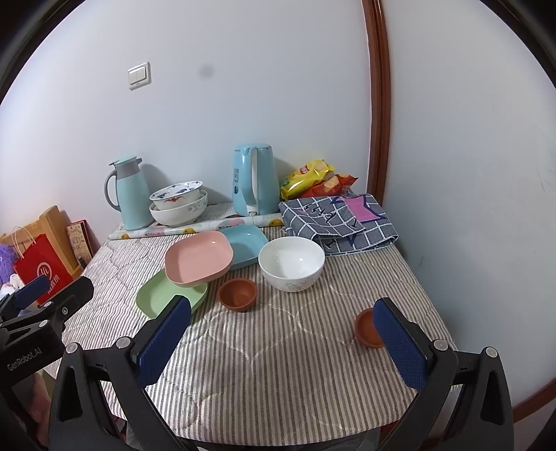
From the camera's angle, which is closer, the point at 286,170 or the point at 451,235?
the point at 451,235

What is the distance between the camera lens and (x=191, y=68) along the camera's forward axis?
1.582 feet

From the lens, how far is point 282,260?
44.0 cm

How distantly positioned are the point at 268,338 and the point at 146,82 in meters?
0.827

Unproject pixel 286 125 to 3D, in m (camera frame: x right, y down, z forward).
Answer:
(0.014, -0.364, 0.633)

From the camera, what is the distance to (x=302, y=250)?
0.439 metres

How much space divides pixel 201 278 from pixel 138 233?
0.387 meters

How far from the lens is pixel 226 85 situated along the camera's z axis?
0.536 meters

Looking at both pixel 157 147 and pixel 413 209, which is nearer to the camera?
pixel 413 209

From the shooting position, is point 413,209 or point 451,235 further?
point 413,209

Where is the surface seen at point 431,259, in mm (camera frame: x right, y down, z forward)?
(415, 65, 490)

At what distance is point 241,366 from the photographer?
0.903 feet

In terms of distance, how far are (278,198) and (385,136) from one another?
436mm

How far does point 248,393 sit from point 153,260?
417 mm

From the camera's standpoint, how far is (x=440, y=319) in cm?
30.5

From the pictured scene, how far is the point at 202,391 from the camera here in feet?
0.774

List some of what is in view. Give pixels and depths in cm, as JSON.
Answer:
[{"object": "small brown bowl", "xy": [238, 293], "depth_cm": 39.0}, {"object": "pink plate", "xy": [198, 258], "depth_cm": 42.9}, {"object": "white bowl", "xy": [292, 263], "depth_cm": 43.9}, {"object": "green plate", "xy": [163, 295], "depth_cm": 38.6}, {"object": "blue plate", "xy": [245, 243], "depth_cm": 52.4}]

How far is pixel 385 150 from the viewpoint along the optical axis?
2.114 feet
